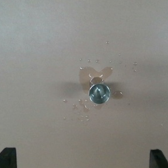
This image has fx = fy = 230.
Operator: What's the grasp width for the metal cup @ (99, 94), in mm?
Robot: Roughly 50 mm.
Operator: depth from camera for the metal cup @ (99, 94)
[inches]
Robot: Around 20.5 in.
